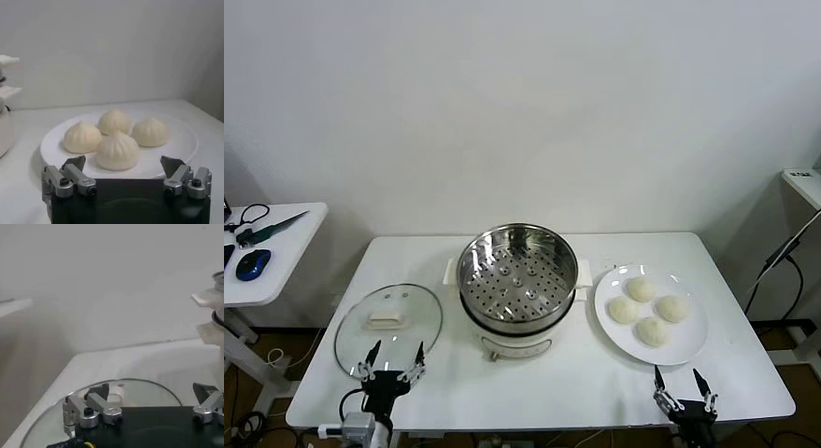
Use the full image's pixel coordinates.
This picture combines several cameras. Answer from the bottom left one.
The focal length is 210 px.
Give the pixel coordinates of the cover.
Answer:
(119, 394)

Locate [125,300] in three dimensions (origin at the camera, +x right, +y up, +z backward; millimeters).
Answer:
(43, 113, -660)

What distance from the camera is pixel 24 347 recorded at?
768mm

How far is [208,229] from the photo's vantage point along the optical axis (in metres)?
0.556

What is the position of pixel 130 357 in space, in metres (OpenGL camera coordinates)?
(0.056, -0.066, -0.624)

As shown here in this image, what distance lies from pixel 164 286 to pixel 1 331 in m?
0.564

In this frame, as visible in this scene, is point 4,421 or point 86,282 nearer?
point 86,282

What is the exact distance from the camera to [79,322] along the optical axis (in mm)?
707

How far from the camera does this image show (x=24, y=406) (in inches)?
33.82

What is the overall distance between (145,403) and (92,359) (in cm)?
30.0

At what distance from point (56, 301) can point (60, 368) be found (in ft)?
0.789

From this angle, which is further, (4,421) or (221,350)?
(4,421)

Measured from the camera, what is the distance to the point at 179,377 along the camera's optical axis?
1.542 feet

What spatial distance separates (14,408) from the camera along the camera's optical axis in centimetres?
86.7

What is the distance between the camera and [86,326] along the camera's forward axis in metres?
0.709

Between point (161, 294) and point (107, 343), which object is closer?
point (161, 294)

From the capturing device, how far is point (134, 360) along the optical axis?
1.966 ft

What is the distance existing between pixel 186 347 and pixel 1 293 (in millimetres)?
605
